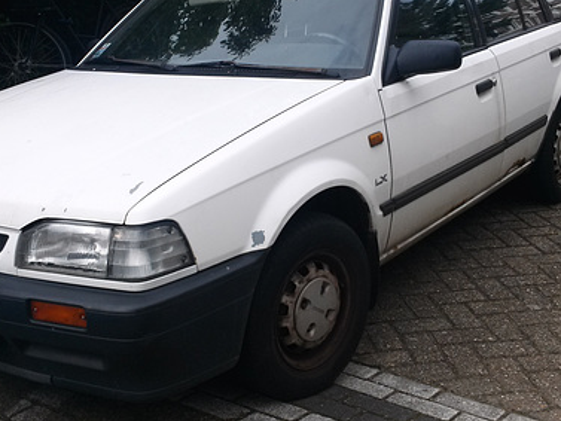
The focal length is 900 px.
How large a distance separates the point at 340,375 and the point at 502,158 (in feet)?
5.53

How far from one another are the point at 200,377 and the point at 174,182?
0.63m

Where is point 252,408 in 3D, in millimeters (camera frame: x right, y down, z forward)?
(-105, 720, 3303)

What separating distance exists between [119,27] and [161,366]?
7.32ft

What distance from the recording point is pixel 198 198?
278 centimetres

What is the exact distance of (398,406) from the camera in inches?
131

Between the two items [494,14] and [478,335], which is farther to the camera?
[494,14]

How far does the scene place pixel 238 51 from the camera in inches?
152

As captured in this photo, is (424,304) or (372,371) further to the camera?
(424,304)

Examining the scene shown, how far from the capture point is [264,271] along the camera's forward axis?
9.91 feet

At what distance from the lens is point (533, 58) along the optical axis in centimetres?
491

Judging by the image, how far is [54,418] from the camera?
3245 millimetres

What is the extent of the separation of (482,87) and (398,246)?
38.4 inches

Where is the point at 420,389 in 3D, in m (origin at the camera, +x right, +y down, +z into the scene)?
(0.53, 0.68, 3.48)

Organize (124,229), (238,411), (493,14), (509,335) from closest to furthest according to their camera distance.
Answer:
(124,229), (238,411), (509,335), (493,14)

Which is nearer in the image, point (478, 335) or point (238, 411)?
point (238, 411)

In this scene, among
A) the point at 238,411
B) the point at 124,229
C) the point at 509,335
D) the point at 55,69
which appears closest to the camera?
the point at 124,229

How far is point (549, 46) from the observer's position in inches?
201

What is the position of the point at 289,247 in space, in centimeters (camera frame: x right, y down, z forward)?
(3, 13, 308)

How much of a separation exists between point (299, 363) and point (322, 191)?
0.64 m

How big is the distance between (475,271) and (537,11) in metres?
1.60

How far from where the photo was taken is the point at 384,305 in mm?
4270

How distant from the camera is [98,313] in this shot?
2.62m
